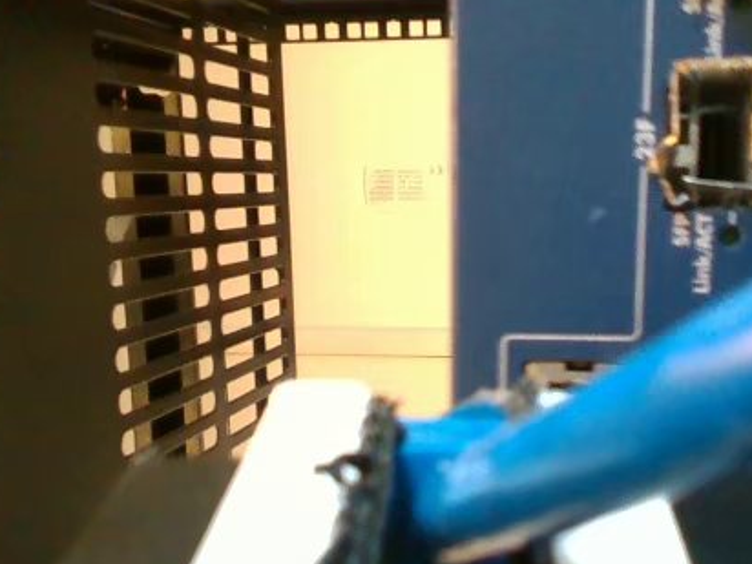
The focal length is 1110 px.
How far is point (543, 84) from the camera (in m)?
0.125
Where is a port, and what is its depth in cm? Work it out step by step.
Location: (712, 163)
Endpoints: (712, 59), (712, 207)
Apparent size = 207 − 59 = 148 px
Physical size ≈ 1.6 cm
Distance from the camera = focal length × physical size ÷ apparent size = 1110 × 1.6 ÷ 148 = 12.0 cm
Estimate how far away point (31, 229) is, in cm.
31.4
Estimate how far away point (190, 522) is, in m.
0.085
